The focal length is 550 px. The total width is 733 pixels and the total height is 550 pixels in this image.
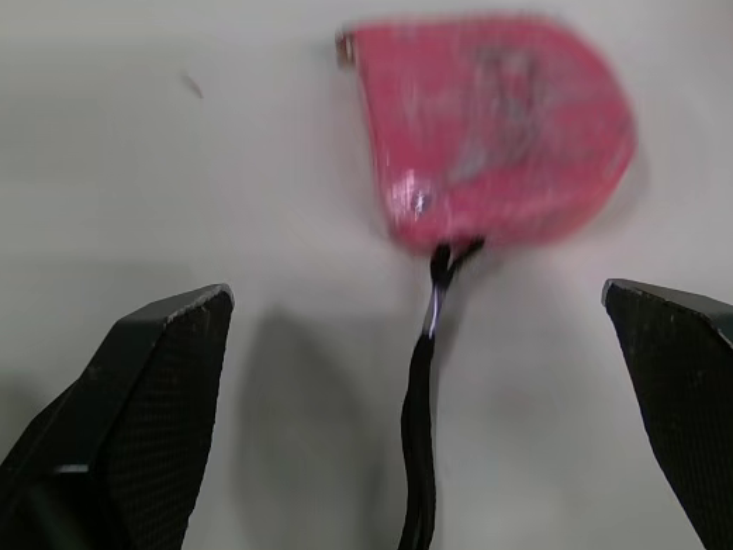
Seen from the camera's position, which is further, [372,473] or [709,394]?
[372,473]

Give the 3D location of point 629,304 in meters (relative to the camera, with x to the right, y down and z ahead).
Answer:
(0.045, 0.005, 0.093)

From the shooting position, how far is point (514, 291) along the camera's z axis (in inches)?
4.51

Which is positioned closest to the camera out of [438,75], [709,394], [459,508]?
[709,394]

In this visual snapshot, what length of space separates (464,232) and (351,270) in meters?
0.03

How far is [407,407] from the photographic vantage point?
4.15 inches

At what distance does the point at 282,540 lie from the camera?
9.6cm

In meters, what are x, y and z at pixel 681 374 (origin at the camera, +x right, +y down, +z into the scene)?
(0.045, 0.014, 0.077)

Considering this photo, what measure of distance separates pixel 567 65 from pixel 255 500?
0.11m

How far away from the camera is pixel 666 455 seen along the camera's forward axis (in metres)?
0.08

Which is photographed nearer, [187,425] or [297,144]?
[187,425]

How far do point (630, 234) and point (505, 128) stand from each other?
0.04m

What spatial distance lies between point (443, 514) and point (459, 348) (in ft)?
0.10

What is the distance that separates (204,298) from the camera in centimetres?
9.2

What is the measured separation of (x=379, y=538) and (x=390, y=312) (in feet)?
0.14

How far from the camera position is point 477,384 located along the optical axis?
0.11m

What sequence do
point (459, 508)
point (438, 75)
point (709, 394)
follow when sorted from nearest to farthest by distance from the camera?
point (709, 394), point (459, 508), point (438, 75)

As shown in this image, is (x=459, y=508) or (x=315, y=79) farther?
(x=315, y=79)

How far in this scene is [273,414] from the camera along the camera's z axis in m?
0.10

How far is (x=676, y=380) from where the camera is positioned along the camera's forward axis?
7.9cm

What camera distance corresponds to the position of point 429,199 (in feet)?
0.36

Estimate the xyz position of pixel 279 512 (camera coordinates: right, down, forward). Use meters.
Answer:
(-0.015, 0.042, 0.098)

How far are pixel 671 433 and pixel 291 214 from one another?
0.08 meters
